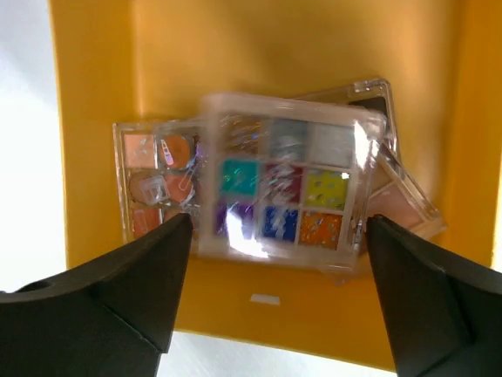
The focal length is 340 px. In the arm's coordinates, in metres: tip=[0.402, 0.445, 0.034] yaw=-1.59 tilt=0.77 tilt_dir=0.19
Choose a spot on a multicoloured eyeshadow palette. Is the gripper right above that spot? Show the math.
Multicoloured eyeshadow palette: pixel (284, 181)
Spot straight below the gripper: (278, 221)
Error right in the picture: about 0.003 m
Error up in the picture: about 0.017 m
Picture right, in the arm's axes = (cos(yaw), sin(yaw)) = (cos(-1.59), sin(-1.59)) = (-0.019, -1.000)
Picture up, in the arm's axes = (-sin(yaw), cos(yaw)) = (1.000, -0.019)
Move = error right * picture right + error up * picture up = 0.003 * (-0.019, -1.000) + 0.017 * (1.000, -0.019) = (0.017, -0.003) m
New position = tip + move = (0.402, 0.445) + (0.017, -0.003) = (0.419, 0.442) m
Distance to move = sqrt(0.017^2 + (-0.003)^2) = 0.017 m
Lined up (within 0.02 m)? 0.017 < 0.02, so yes
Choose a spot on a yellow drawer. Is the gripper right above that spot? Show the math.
Yellow drawer: pixel (261, 37)
Spot straight below the gripper: (278, 221)
Error right in the picture: about -0.017 m
Error up in the picture: about 0.089 m
Picture right, in the arm's axes = (cos(yaw), sin(yaw)) = (cos(-1.59), sin(-1.59)) = (-0.019, -1.000)
Picture up, in the arm's axes = (-sin(yaw), cos(yaw)) = (1.000, -0.019)
Move = error right * picture right + error up * picture up = -0.017 * (-0.019, -1.000) + 0.089 * (1.000, -0.019) = (0.089, 0.015) m
New position = tip + move = (0.402, 0.445) + (0.089, 0.015) = (0.491, 0.460) m
Distance to move = sqrt(0.089^2 + 0.015^2) = 0.090 m
Lined up (within 0.02 m)? 0.090 >= 0.02, so no
